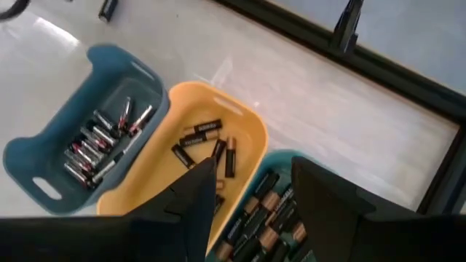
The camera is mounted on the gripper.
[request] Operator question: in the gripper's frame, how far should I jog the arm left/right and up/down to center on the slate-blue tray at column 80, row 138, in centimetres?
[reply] Go 18.6 cm left and 4.9 cm down.
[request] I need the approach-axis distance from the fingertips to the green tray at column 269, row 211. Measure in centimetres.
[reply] 9.1 cm ahead.
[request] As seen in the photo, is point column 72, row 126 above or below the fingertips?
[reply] Point column 72, row 126 appears above the fingertips in the photo.
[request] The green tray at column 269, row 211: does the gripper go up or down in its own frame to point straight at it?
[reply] The gripper should go down.
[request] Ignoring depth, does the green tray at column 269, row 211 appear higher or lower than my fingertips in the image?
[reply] The green tray at column 269, row 211 is lower in the image.
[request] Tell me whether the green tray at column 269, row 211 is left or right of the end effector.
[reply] Confirmed: right.
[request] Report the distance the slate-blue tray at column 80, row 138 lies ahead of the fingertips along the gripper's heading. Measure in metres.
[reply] 0.153 m.
